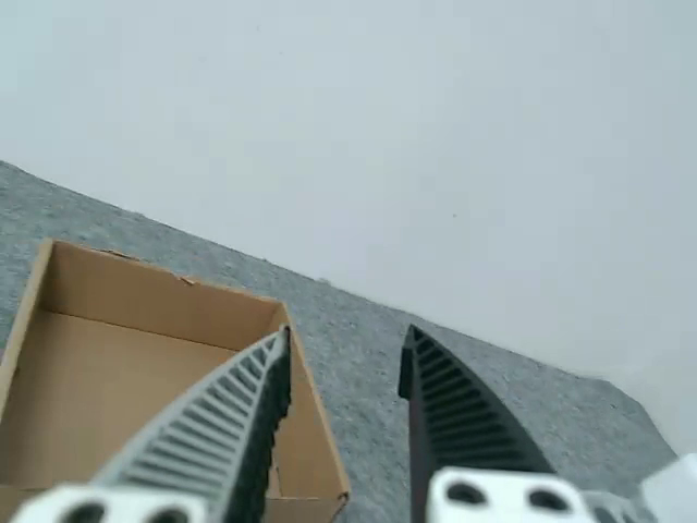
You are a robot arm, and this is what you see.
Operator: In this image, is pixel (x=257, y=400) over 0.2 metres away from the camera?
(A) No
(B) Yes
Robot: A
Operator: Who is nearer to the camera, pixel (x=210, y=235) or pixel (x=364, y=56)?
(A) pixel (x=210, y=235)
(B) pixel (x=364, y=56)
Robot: B
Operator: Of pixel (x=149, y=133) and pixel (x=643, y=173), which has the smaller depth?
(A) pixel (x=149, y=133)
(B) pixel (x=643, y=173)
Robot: A
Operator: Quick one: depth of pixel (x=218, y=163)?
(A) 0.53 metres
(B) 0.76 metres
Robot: A
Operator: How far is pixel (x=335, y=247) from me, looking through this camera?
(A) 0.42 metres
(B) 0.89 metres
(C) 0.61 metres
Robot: C
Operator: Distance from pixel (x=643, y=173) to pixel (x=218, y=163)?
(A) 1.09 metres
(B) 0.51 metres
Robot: B
